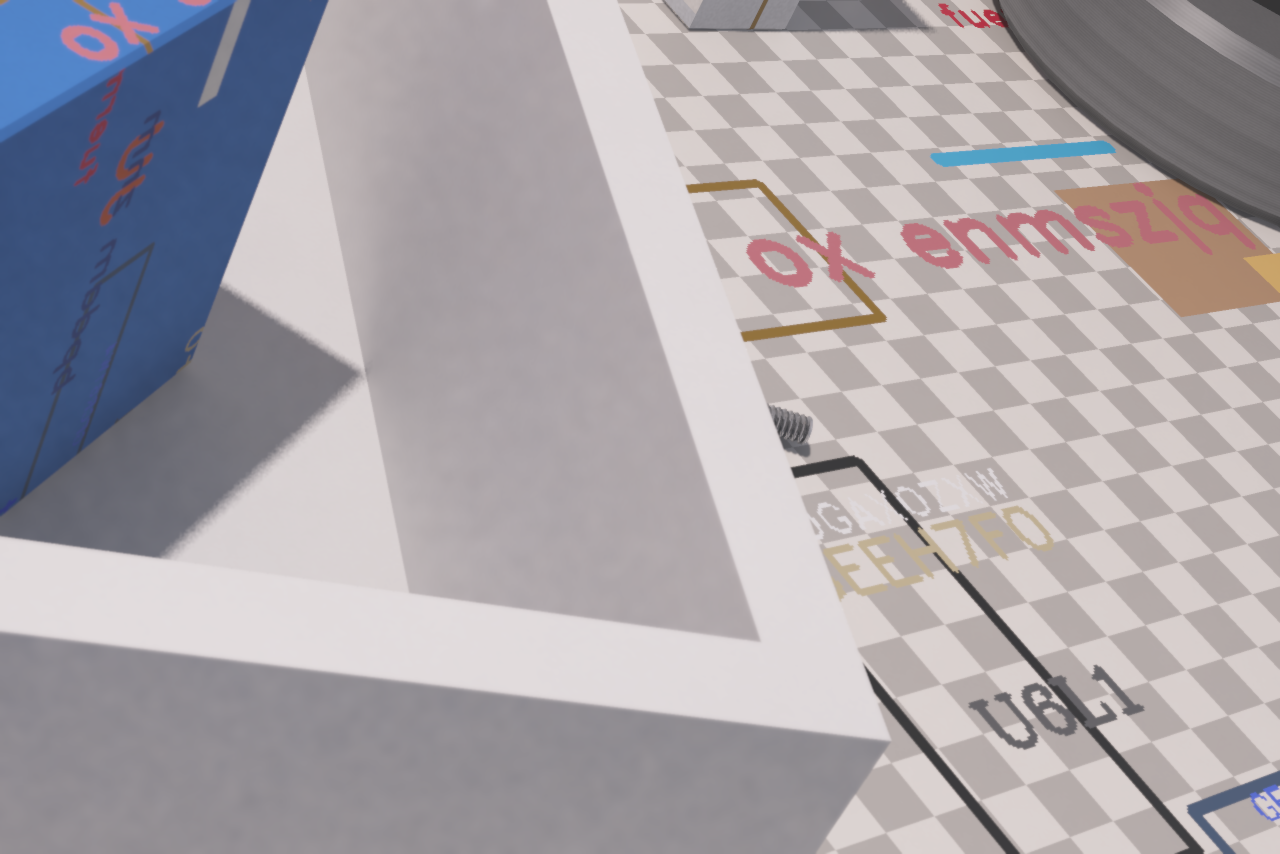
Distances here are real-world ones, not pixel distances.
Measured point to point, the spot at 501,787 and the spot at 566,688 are 13 millimetres apart.
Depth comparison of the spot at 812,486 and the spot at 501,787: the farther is the spot at 812,486.
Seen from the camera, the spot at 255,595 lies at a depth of 222 millimetres.
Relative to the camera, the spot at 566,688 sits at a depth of 229 millimetres.
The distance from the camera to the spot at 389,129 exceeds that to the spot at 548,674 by 153 millimetres.
